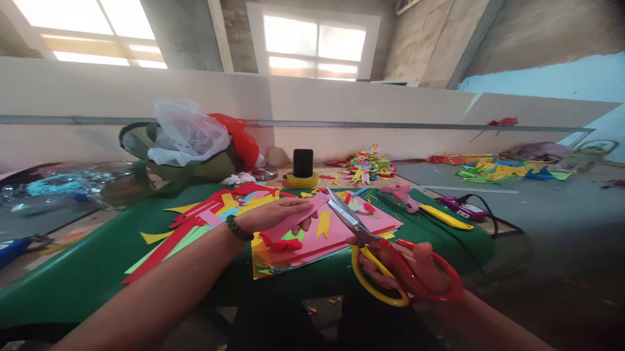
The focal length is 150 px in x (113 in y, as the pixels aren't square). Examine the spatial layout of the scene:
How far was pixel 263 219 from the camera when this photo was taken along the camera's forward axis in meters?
0.230

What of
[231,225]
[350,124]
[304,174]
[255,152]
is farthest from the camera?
[350,124]

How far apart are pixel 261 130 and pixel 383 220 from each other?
2.200 ft

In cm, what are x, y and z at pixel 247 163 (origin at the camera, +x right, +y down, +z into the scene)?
(-28.2, -8.4, 69.2)

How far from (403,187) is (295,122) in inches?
20.76

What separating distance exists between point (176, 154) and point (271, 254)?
16.62 inches

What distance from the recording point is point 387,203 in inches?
18.55

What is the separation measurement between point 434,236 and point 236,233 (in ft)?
1.323

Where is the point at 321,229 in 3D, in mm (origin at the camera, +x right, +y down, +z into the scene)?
(27, 155, 343)

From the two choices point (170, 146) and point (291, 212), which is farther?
point (170, 146)

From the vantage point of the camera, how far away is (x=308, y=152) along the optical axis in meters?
0.571

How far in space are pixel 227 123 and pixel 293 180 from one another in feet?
1.011

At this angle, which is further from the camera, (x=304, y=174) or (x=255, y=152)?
(x=255, y=152)

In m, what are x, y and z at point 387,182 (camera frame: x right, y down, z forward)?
(0.320, 0.026, 0.625)

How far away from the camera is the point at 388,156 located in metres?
0.907

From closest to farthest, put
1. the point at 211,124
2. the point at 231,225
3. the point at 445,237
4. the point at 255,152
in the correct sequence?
the point at 231,225
the point at 445,237
the point at 211,124
the point at 255,152

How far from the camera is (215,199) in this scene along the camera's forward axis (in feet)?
1.450

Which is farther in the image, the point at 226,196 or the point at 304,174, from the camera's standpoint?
the point at 304,174

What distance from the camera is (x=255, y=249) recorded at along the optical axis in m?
0.291

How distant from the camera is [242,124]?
1.515ft

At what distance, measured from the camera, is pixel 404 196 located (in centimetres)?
43.0

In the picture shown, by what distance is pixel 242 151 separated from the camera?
622mm

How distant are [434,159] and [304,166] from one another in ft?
2.904
